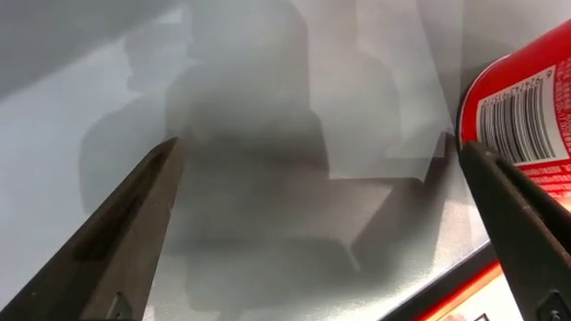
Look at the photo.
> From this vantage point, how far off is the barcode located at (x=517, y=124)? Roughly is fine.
Approx. 111mm
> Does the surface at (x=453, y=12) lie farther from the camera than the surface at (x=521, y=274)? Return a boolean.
True
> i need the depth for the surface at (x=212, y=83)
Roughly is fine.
Approx. 138mm
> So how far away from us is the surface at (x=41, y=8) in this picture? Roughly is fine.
Approx. 140mm
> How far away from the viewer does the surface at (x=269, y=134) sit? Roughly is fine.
Approx. 136mm
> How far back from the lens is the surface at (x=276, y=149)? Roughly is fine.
Approx. 135mm
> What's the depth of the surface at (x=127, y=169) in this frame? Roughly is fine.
Approx. 133mm
